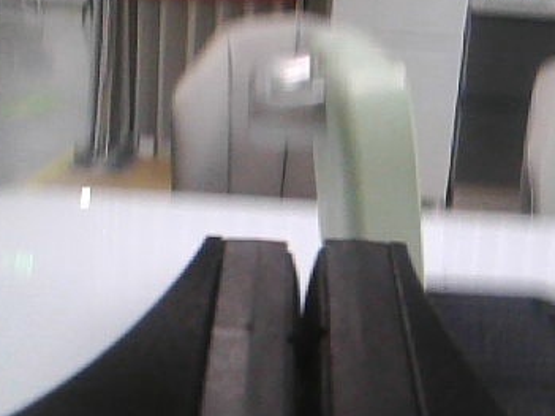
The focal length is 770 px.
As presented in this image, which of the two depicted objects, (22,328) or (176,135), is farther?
(176,135)

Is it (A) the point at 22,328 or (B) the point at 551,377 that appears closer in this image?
(B) the point at 551,377

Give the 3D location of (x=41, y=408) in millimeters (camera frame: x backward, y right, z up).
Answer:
(-76, -22, -18)

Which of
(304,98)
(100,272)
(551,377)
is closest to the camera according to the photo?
(304,98)

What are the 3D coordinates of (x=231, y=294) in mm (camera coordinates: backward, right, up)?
(-99, -6, -11)

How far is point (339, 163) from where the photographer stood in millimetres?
333

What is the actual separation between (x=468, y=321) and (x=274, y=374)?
1.590 feet

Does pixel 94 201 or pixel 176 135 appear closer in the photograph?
pixel 94 201

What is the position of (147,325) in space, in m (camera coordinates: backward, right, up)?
(-0.092, -0.015, -0.013)

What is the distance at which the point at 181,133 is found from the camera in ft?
5.072

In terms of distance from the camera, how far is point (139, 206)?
0.929m

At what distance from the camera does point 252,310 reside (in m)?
0.096

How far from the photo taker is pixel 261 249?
0.364 ft

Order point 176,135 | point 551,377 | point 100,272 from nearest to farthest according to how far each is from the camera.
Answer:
point 551,377 < point 100,272 < point 176,135

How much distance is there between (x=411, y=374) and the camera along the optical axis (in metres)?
0.085

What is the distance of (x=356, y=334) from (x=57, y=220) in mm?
821

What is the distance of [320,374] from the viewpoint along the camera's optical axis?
86 millimetres

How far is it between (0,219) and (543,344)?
59.5 cm

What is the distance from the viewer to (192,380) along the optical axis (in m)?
0.082

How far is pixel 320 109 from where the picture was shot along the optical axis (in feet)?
1.178

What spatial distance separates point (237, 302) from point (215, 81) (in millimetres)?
1506

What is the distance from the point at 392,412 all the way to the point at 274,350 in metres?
0.016

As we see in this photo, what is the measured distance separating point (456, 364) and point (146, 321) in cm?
3.5
